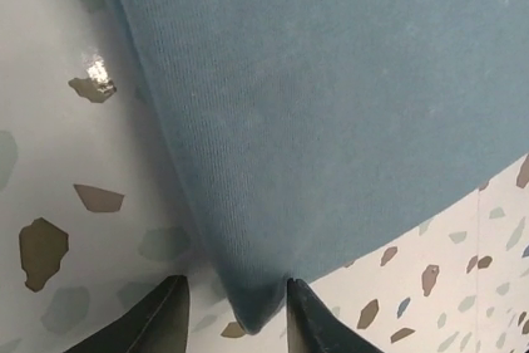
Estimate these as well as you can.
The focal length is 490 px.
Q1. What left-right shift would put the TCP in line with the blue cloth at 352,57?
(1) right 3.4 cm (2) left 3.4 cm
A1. (1) right 3.4 cm

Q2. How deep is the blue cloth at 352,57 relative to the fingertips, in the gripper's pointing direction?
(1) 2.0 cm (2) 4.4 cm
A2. (2) 4.4 cm

